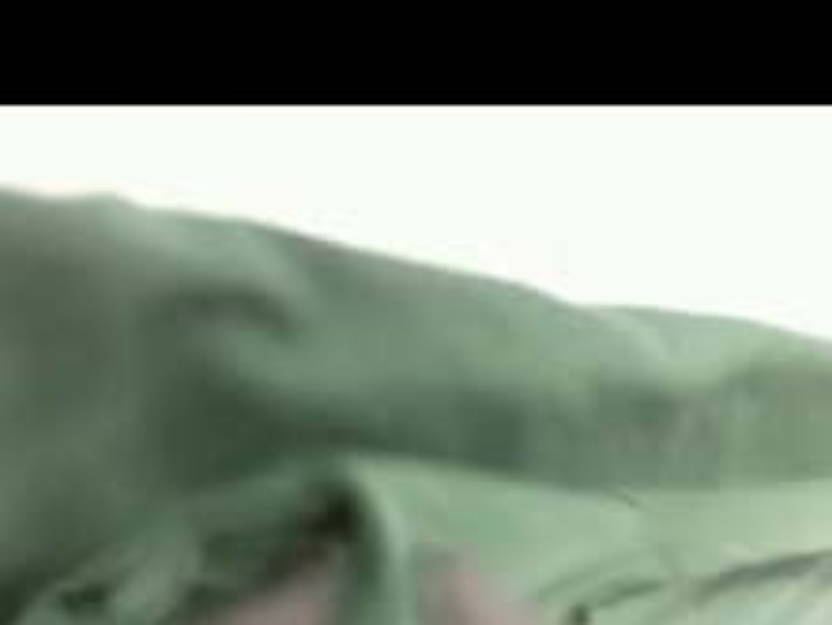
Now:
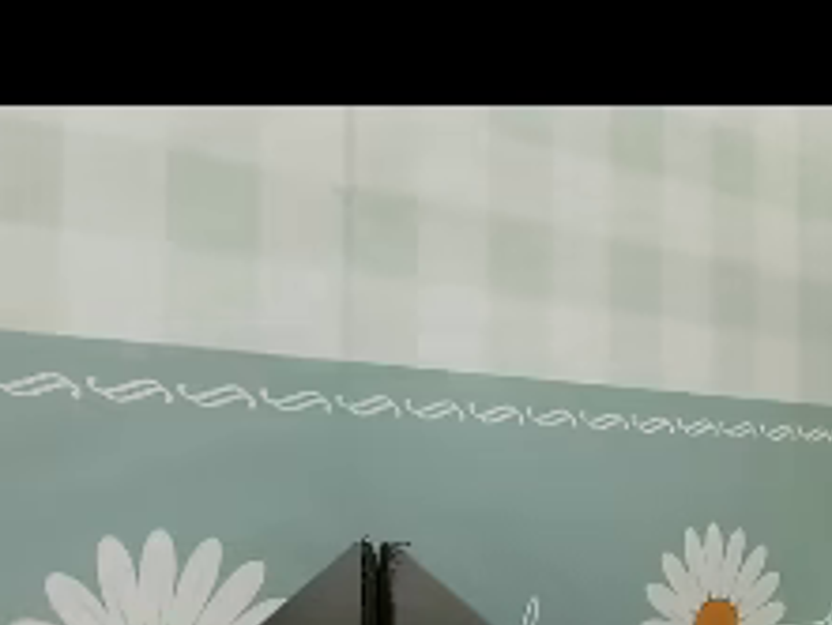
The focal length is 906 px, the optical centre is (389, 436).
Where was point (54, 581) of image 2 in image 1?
out of view
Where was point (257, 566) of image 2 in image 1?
out of view
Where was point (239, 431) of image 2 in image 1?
out of view
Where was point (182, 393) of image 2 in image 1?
out of view
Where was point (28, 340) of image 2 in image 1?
out of view
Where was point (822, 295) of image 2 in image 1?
out of view
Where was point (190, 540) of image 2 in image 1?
out of view
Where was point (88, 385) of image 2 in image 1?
out of view
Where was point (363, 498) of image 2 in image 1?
out of view
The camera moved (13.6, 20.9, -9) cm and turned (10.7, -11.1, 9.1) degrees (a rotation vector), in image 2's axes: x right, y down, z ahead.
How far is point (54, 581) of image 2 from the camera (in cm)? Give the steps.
In image 1: out of view, so can't triangulate
Depth by eye ≈ 32.6 cm
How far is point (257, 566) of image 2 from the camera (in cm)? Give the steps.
In image 1: out of view, so can't triangulate
Depth by eye ≈ 36.5 cm
